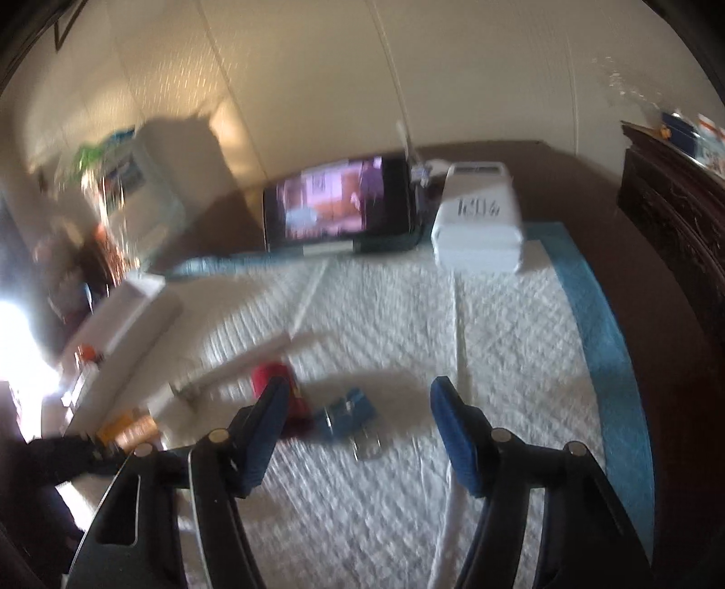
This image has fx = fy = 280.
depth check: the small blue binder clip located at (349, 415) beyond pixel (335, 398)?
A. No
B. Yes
A. No
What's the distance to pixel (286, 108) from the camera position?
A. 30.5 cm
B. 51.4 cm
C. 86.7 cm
B. 51.4 cm
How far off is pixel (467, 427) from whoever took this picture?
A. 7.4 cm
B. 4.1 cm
A. 7.4 cm
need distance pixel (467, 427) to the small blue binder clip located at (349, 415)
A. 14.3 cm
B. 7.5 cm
B. 7.5 cm
